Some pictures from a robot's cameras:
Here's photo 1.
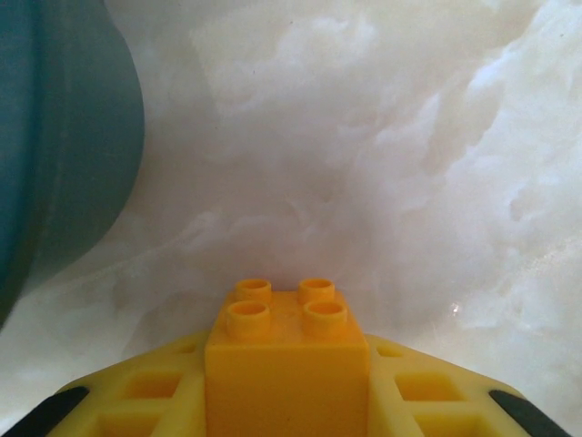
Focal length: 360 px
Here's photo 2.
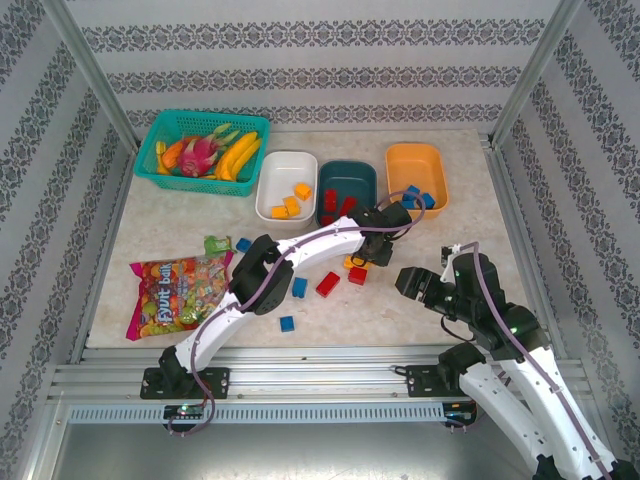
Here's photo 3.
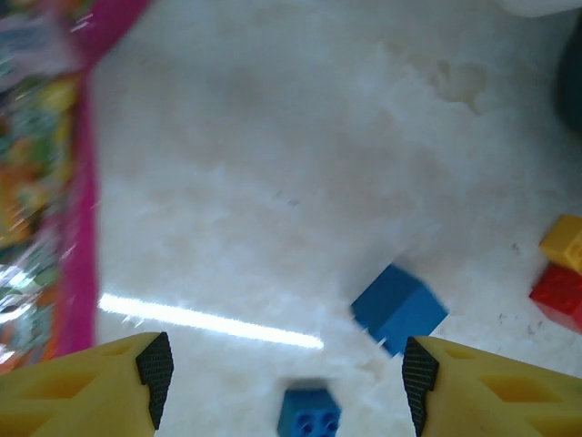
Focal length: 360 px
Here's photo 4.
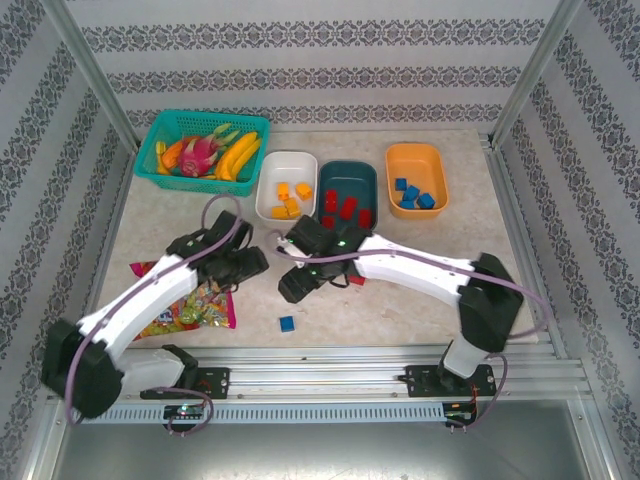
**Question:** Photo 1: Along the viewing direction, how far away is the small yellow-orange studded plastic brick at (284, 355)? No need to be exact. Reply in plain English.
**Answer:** 7 cm, roughly.

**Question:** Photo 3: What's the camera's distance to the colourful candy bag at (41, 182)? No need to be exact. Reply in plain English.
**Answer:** I'd say 13 cm.

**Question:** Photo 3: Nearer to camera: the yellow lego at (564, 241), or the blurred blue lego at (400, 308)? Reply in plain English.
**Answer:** The blurred blue lego is closer.

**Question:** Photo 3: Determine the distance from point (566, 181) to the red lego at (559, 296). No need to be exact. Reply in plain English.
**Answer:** The distance is about 8 cm.

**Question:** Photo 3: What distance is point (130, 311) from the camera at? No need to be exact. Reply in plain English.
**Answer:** It's 18 cm away.

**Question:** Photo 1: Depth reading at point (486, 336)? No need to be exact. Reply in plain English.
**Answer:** The depth is 11 cm.

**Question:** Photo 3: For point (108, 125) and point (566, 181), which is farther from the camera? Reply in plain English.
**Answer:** Point (566, 181) lies farther out.

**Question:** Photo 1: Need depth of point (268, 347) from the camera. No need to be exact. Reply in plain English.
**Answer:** It's 7 cm away.

